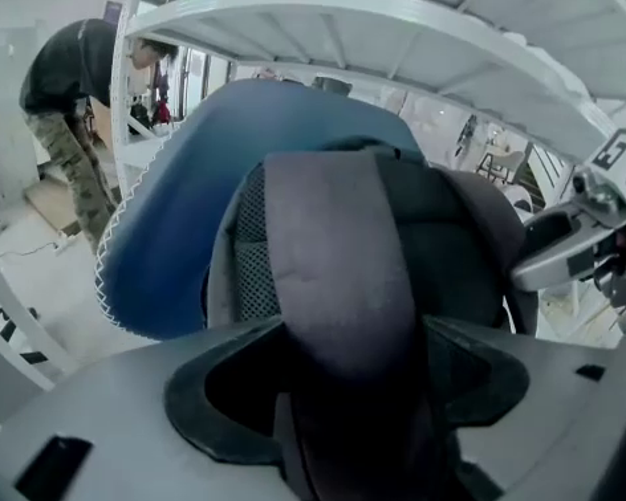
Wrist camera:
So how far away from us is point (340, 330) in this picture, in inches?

~3 inches

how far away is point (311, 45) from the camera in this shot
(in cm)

~49 centimetres

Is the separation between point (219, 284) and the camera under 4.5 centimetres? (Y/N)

N

